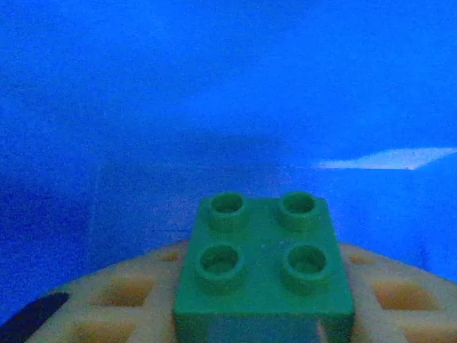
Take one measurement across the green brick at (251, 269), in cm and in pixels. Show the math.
Physical span ~ 3.2 cm
Edge pixels: (182, 269), (344, 269)
Apparent span = 344 - 182 = 162 px
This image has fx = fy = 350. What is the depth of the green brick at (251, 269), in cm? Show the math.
Distance from the camera = focal length * physical span / apparent span = 350 * 3.2 / 162 = 6.9 cm
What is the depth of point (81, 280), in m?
0.068
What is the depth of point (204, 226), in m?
0.077
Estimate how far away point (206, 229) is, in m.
0.076
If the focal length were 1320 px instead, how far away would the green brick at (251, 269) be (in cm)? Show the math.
Distance from the camera = focal length * physical span / apparent span = 1320 * 3.2 / 162 = 26.1 cm
